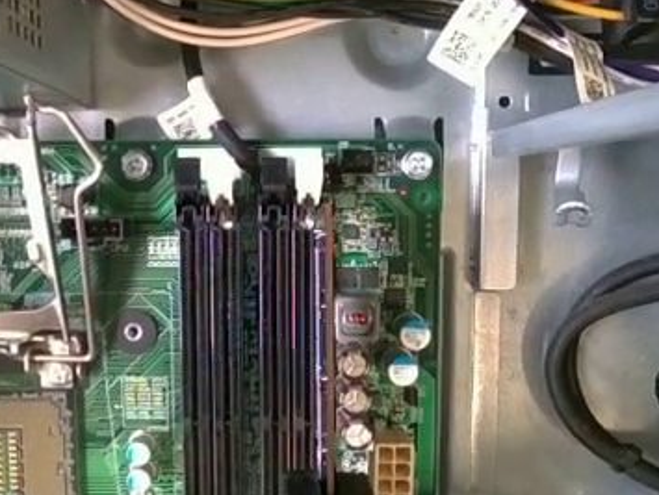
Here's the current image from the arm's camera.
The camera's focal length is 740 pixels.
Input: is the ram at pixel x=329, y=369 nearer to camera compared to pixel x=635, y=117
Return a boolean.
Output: false
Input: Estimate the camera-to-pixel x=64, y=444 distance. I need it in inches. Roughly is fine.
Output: 7 inches
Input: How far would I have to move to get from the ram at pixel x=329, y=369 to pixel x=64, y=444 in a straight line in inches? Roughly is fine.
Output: 3 inches
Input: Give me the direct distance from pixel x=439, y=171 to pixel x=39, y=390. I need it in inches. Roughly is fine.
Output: 5 inches
